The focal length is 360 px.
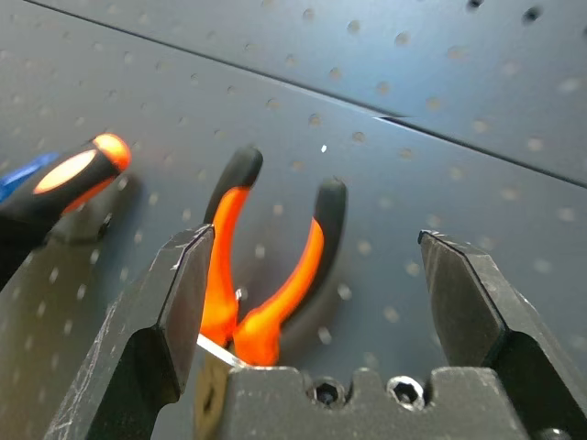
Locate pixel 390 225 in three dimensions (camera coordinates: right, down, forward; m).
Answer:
(0.049, 0.004, 0.176)

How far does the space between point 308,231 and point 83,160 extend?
11.7 centimetres

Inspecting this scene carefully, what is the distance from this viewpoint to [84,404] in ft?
0.212

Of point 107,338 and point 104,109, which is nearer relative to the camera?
point 107,338

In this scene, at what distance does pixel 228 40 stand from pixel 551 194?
18.3cm

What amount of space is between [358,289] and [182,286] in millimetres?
106

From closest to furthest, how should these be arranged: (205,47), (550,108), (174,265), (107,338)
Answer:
(107,338) < (174,265) < (550,108) < (205,47)

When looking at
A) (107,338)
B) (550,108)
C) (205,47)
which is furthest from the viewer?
(205,47)

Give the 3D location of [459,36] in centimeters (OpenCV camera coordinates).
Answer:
(8.3, -8.8, 17.4)

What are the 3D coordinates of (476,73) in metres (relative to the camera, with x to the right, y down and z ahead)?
(0.089, -0.068, 0.171)

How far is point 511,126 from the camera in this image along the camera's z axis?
6.52 inches

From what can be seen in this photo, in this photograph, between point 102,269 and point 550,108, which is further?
point 102,269

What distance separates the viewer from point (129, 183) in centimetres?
22.2

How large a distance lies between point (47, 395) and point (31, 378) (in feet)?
0.056

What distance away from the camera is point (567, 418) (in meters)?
0.064

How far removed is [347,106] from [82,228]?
0.590 feet

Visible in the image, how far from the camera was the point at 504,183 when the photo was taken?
0.537ft

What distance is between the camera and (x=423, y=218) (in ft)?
0.565

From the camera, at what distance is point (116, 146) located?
7.41 inches

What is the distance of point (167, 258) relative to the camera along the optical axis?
0.100 metres

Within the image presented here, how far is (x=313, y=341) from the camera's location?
183 mm

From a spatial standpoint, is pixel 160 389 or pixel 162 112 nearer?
pixel 160 389

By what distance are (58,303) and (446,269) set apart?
23.8 centimetres
